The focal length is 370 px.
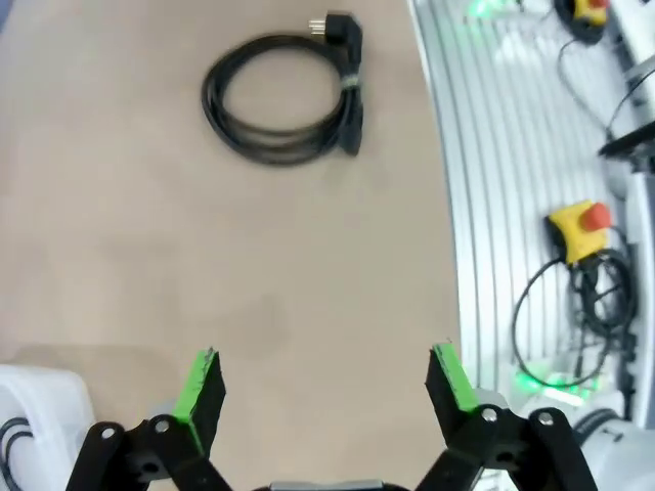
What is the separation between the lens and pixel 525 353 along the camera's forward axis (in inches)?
19.21

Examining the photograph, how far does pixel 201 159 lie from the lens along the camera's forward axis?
336 millimetres

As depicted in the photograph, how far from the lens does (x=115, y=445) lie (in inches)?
3.14

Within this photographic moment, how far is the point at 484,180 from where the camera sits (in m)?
0.507

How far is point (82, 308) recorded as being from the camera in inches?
12.41

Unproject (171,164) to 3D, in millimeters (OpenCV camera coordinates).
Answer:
(-151, -85, 333)

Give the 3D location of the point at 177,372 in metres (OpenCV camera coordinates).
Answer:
(-0.140, 0.114, 0.318)

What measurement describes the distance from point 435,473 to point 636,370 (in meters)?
0.682

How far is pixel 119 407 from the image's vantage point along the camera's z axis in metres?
0.310

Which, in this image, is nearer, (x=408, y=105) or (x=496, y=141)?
(x=408, y=105)

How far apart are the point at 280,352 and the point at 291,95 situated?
0.248m

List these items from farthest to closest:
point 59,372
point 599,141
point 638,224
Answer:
point 599,141 > point 638,224 > point 59,372

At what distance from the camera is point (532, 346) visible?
49.0 centimetres

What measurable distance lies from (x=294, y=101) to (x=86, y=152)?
228 mm

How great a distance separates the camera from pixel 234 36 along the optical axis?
349 millimetres

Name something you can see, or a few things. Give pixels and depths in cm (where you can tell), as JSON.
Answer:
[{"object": "yellow stop button", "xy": [578, 220], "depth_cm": 44.9}, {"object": "chunky plug", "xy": [344, 33], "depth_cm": 33.0}, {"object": "clear bin", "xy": [26, 403]}]

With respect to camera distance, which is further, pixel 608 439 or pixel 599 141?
pixel 599 141

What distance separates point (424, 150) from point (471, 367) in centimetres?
31.6
